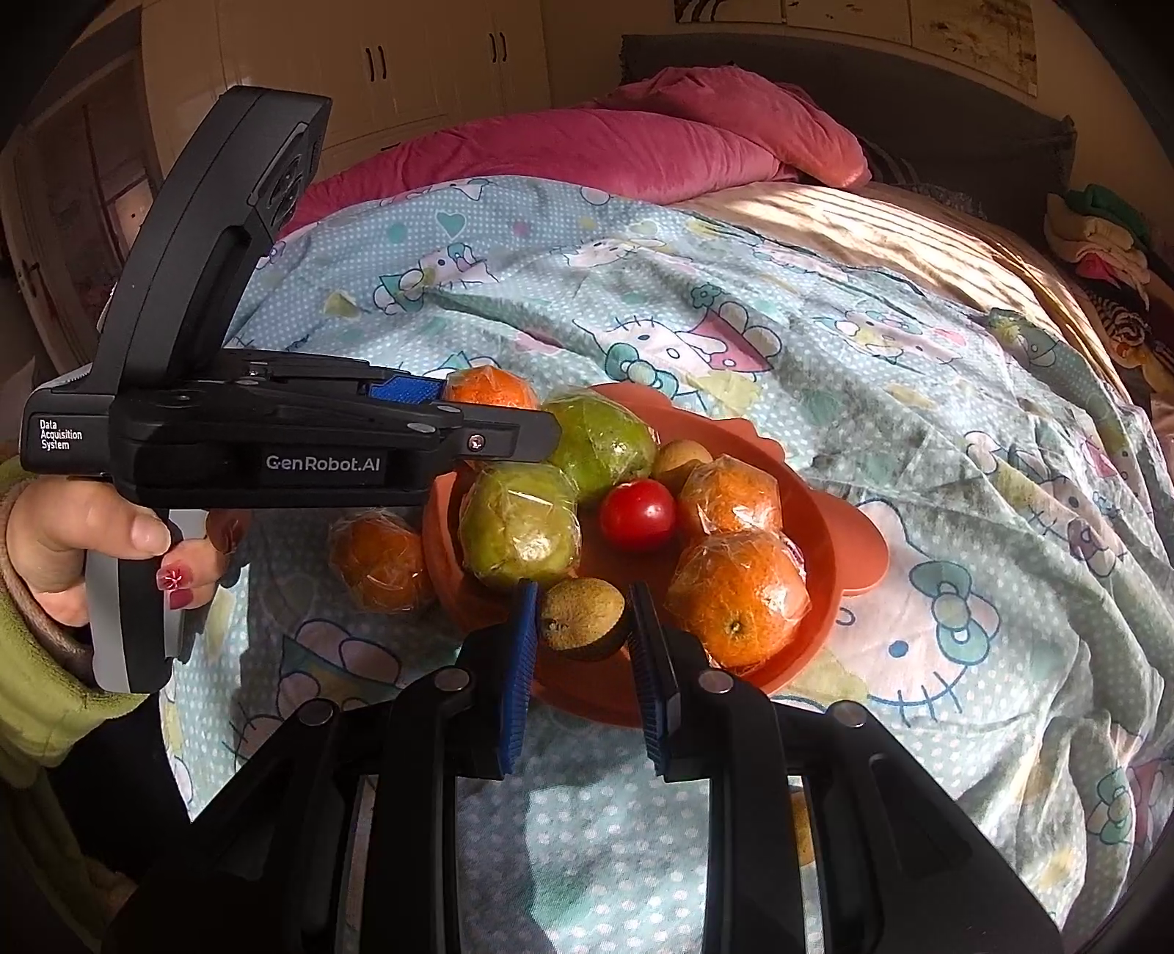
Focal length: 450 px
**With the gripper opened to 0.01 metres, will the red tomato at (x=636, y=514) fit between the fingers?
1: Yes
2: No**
2: No

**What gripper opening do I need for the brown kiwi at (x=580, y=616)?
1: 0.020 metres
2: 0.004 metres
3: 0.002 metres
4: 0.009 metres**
1: 0.020 metres

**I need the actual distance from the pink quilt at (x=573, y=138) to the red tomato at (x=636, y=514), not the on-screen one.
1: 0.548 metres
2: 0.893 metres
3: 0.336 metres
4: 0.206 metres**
1: 0.548 metres

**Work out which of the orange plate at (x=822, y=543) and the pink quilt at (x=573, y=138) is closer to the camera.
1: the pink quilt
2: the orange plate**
2: the orange plate

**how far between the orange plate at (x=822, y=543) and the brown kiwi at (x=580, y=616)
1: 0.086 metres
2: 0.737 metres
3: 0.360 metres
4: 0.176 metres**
1: 0.086 metres

